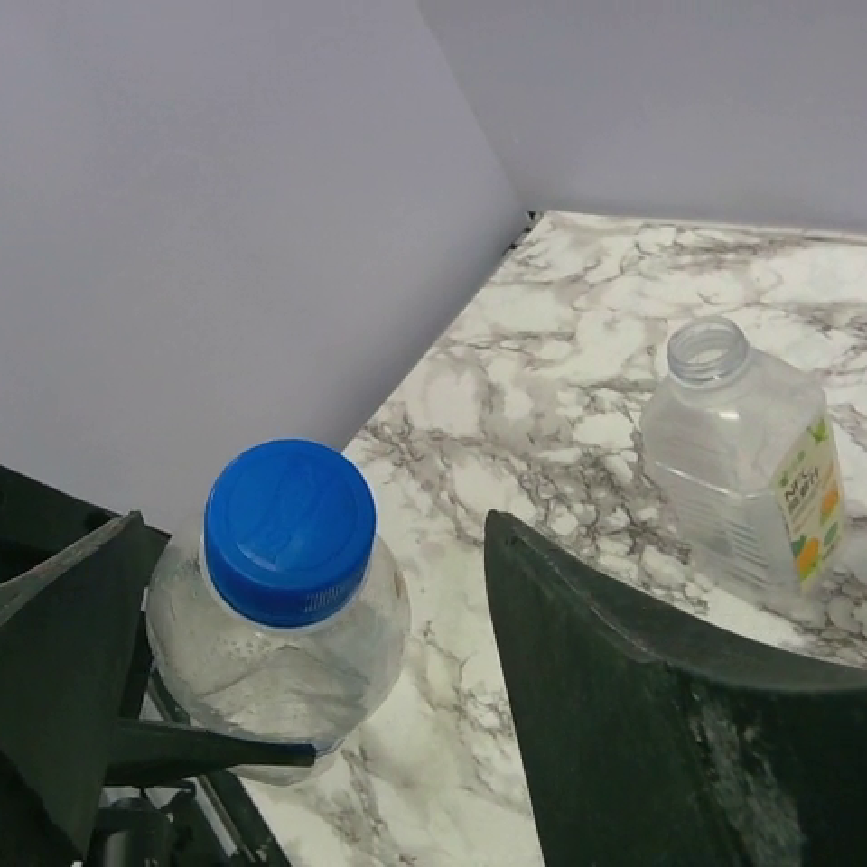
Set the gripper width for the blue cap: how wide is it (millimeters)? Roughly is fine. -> 29 mm
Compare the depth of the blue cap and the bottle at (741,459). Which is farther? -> the bottle
